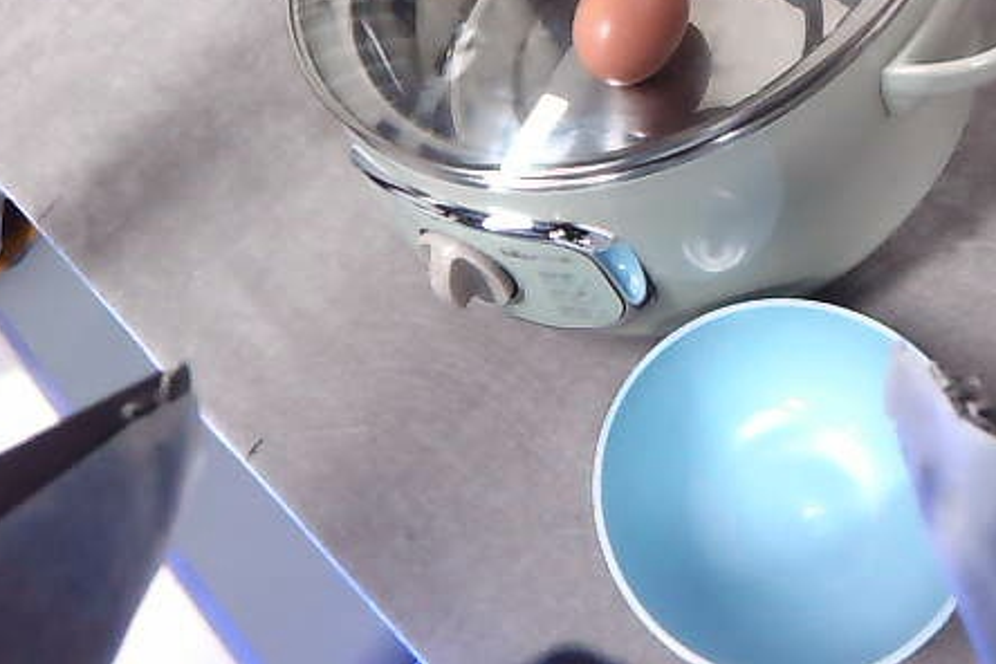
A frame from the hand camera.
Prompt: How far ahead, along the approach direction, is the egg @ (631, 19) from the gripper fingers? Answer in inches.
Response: 11.7

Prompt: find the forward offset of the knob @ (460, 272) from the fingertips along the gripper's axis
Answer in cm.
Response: 21.9

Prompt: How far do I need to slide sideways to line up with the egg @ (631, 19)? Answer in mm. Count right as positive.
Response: 30

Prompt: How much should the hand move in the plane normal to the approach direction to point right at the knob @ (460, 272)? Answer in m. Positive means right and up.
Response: (-0.034, -0.082)

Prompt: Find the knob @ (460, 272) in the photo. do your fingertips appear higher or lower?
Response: lower

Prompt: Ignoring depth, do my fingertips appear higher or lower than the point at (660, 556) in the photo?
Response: higher

